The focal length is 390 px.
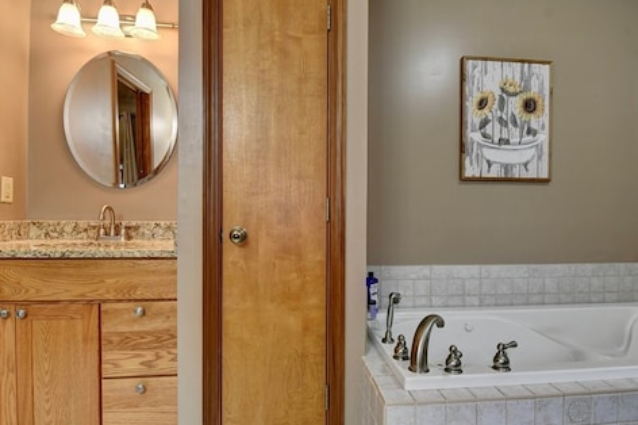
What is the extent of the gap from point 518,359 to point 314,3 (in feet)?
6.18

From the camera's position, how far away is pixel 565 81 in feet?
7.22

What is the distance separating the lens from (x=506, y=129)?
2.15m

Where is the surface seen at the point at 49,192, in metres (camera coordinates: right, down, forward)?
(-1.47, -0.11, 2.19)

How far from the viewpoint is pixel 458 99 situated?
2.14 m

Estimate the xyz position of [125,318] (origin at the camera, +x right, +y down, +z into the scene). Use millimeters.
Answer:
(-803, 440, 1663)

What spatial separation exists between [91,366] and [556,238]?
2.42 m

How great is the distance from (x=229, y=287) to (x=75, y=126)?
1.37 meters

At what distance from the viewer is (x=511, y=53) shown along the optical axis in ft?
7.10

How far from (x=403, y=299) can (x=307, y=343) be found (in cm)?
72

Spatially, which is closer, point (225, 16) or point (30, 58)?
point (225, 16)

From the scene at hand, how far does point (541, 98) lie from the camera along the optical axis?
2167 mm

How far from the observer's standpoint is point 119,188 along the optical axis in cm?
221

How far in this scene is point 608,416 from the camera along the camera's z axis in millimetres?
1262

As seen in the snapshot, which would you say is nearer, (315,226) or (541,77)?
(315,226)

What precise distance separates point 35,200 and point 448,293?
2308mm

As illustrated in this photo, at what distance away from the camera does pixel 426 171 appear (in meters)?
2.14

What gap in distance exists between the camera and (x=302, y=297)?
1627mm

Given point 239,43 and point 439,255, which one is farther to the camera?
point 439,255

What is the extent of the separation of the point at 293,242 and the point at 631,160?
2084 millimetres

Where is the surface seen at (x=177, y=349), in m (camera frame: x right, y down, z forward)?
(-0.56, 0.55, 1.59)
